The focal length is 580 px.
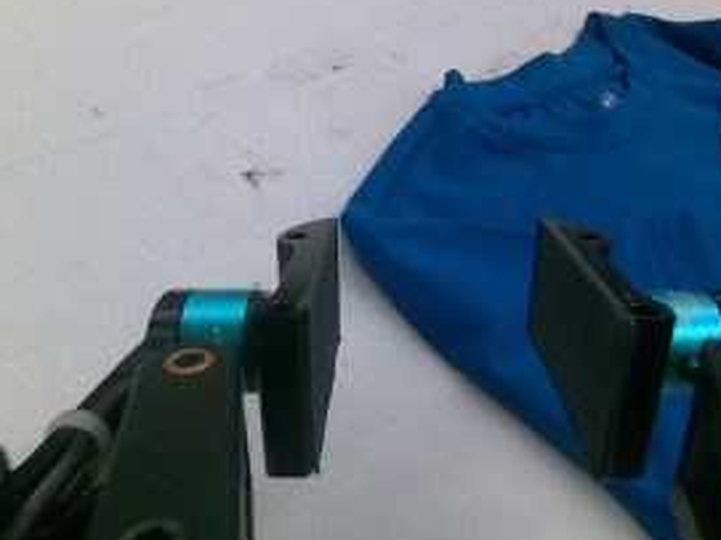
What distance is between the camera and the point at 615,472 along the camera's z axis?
3.24 inches

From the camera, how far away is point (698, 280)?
0.200 meters

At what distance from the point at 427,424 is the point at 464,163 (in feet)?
0.343

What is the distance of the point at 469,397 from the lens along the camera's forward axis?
15.8cm

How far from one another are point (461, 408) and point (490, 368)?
0.014 m

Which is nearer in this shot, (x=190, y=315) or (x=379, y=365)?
(x=190, y=315)

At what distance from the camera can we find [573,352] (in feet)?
0.304

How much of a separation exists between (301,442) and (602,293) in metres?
0.049

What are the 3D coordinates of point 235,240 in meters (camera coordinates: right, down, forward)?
(-0.037, -0.009, 0.176)

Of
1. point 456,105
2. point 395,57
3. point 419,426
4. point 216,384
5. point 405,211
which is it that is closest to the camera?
point 216,384

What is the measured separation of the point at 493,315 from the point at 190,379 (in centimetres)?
11.7

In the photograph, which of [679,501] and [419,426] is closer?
[679,501]

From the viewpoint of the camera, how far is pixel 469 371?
16.0 centimetres

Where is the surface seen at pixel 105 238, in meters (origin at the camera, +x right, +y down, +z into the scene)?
(-0.073, -0.009, 0.168)

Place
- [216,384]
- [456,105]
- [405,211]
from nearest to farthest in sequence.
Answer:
[216,384] → [405,211] → [456,105]

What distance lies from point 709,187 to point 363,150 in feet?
0.490

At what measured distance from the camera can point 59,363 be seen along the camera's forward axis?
0.143 m

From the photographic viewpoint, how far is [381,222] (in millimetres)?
182

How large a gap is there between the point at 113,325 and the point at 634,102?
240 millimetres

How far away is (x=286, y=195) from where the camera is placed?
0.191m

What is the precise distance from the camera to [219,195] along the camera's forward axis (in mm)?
186

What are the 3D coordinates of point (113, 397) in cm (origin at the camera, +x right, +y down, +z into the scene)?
(-3.1, 1.6, 7.5)

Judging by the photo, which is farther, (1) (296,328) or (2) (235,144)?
(2) (235,144)
